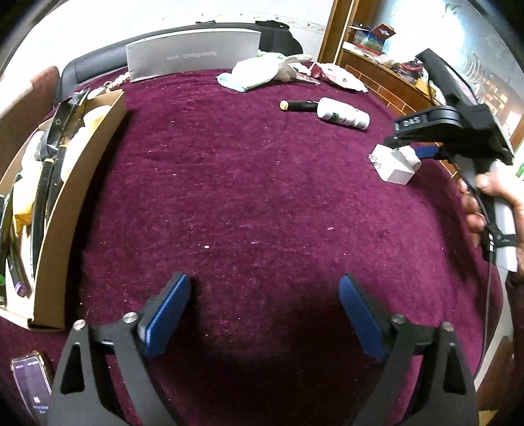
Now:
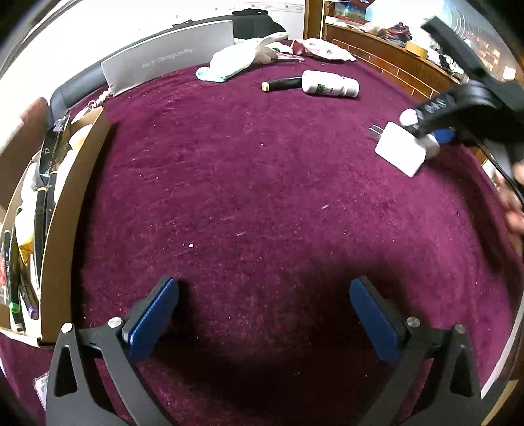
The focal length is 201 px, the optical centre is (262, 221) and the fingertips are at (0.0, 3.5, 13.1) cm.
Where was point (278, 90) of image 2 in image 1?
[295, 111]
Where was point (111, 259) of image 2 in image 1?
[119, 246]
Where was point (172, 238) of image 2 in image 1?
[188, 236]
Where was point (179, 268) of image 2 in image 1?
[193, 266]
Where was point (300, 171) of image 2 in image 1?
[312, 193]
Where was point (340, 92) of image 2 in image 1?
[351, 123]
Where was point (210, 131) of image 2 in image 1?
[230, 139]
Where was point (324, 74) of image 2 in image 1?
[339, 103]
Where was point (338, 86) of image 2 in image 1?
[351, 117]
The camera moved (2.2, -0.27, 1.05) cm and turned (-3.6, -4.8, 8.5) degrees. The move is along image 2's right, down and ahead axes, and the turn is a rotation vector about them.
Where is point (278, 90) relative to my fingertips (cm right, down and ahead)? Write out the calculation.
In image 1: (295, 111)
Lens distortion: large, but it has little effect on this depth
Without the rotation = (295, 111) rotated by (3.6, 4.8, -8.5) degrees = (296, 87)
Disparity in x = 296 - 278 = 18 px
Pixels from centre = 296 - 262 = 34 px
Depth = (focal length * move right - pixels from centre * move ahead) / disparity = (201 * 2.2 - 34 * 1.05) / 18 = (442.2 - 35.7) / 18 = 406.5 / 18 = 22.6 cm
Right of the camera ≈ 2.1 cm
Down from the camera ≈ -17.4 cm
Offset = (right, down, depth) - fingertips = (2.1, -17.4, 22.6) - (0.0, 3.5, 13.1) = (2.1, -20.9, 9.5) cm
Would the fingertips close on that exact spot? no
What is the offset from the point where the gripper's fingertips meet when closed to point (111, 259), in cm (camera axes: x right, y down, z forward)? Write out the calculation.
In image 1: (119, 246)
Lens distortion: too large to triangulate
Estimated depth ≈ 11.6 cm
Right of the camera ≈ -11.2 cm
Down from the camera ≈ 2.8 cm
Offset = (right, down, depth) - fingertips = (-11.2, 2.8, 11.6) - (0.0, 3.5, 13.1) = (-11.2, -0.7, -1.5) cm
Would the fingertips close on that exact spot? no
